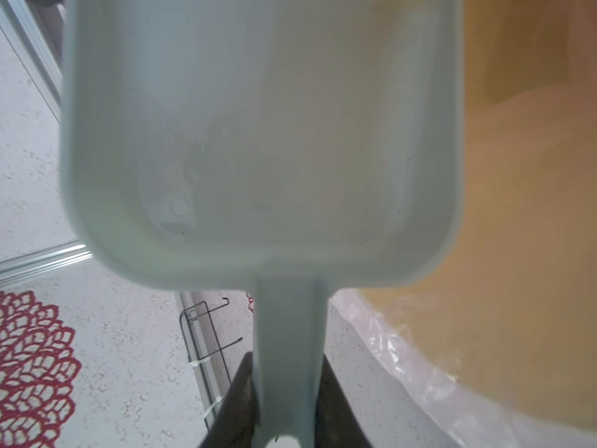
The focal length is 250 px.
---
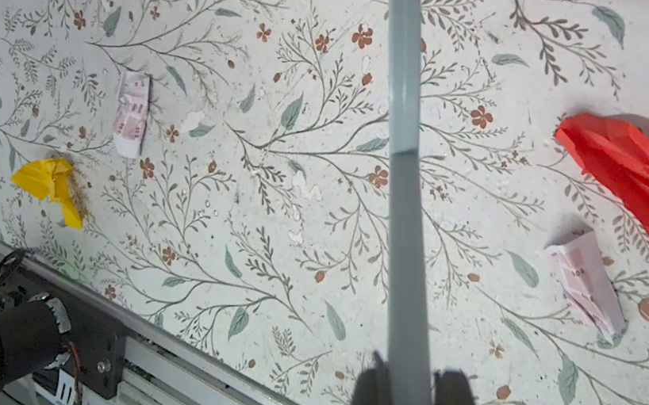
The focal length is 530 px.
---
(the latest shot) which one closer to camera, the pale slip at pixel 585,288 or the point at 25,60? the pale slip at pixel 585,288
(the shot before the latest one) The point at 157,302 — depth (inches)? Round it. 19in
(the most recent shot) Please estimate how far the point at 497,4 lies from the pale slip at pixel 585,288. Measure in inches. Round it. 7in
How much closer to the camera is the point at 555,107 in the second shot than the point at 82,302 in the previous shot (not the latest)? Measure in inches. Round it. 6in
